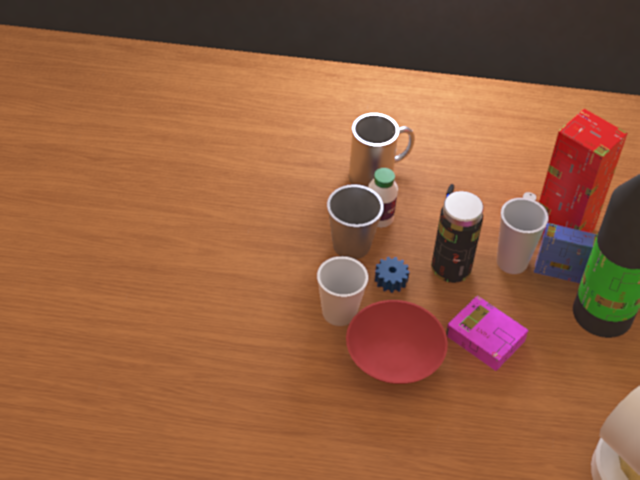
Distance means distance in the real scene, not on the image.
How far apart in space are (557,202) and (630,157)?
0.831 ft

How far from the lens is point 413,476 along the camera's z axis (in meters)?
1.43

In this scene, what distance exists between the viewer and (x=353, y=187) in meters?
1.64

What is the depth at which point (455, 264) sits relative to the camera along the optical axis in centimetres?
160.1

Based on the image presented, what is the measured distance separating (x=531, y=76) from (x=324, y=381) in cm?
81.4

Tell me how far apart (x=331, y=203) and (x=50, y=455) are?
20.84 inches

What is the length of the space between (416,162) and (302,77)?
0.894 feet

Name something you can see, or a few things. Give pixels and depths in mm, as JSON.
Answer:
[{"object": "bottle", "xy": [386, 194], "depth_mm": 1655}, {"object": "cup", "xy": [343, 283], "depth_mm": 1588}]

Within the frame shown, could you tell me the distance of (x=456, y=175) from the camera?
5.855 ft

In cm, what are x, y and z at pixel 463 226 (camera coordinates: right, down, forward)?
(19.9, -1.9, 154.1)

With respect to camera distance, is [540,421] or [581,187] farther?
[581,187]

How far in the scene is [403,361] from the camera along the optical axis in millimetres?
1542

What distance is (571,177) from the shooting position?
5.235 feet

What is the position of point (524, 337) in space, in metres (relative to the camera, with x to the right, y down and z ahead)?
(0.287, 0.137, 1.562)

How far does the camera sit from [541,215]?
1607mm

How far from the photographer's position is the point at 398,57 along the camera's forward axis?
204.7 centimetres

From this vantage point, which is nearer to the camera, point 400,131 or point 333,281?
point 333,281

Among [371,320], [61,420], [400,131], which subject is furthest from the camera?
[400,131]
